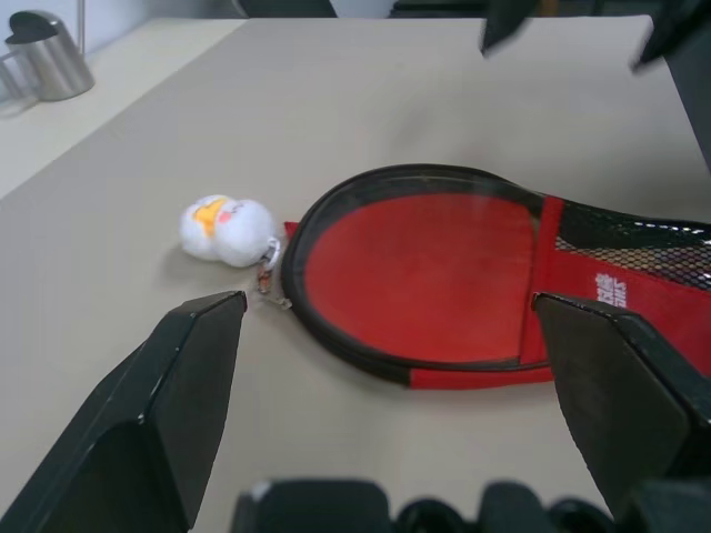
The surface at <547, 314> nearer to the lens than the surface at <274, 339>?
Yes

In this picture, how far from the camera is the surface at <367, 203>?
The depth is 0.310 meters.

The surface at <340, 484> closer than the surface at <307, 243>?
Yes

Depth of the surface at <413, 301> from the viewer?
0.248 meters.

What's the z-distance of the surface at <703, 324> from the camera?
About 0.210 meters.

How long would a straight line from the surface at <413, 301> to the surface at <703, 324> be?
Just about 0.143 meters.

Please give distance of the surface at <340, 484> from the surface at <274, 339>.
~0.208 meters

